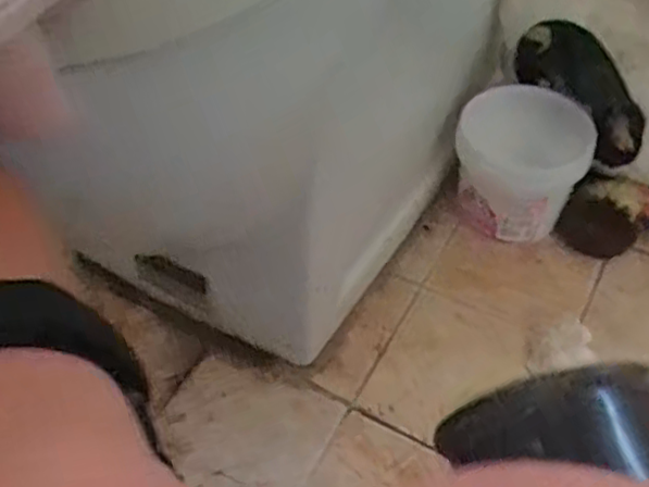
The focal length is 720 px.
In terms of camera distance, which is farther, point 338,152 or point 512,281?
point 512,281

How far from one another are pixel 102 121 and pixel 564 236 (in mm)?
491

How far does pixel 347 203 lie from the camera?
0.659 metres

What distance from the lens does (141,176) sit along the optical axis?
1.678ft

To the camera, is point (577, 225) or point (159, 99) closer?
point (159, 99)

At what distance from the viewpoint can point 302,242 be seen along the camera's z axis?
673mm

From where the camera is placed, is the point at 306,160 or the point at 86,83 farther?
the point at 306,160

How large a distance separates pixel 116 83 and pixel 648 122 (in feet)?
1.505

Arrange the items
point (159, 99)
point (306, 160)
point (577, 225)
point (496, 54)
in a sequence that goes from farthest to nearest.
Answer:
point (496, 54) → point (577, 225) → point (306, 160) → point (159, 99)

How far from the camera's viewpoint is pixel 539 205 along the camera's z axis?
27.83 inches

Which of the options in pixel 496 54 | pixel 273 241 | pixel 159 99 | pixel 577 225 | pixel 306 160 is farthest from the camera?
pixel 496 54

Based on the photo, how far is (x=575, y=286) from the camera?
730 millimetres

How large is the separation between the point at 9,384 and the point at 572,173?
0.631 metres

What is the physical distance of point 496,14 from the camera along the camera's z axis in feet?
2.455

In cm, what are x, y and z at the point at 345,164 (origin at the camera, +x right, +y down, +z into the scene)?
(1.8, -6.8, 62.0)

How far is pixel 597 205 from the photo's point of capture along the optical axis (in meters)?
0.714

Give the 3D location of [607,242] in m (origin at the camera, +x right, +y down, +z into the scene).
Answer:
(0.280, -0.001, 0.722)

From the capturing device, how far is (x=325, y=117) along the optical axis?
0.555 meters

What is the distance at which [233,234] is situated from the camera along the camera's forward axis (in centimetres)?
62.2

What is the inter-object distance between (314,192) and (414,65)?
19.1 centimetres

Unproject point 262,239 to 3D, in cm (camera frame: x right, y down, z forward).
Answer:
(-5.6, -0.3, 64.6)

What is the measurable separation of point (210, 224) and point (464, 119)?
27.7cm

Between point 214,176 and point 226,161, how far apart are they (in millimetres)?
18
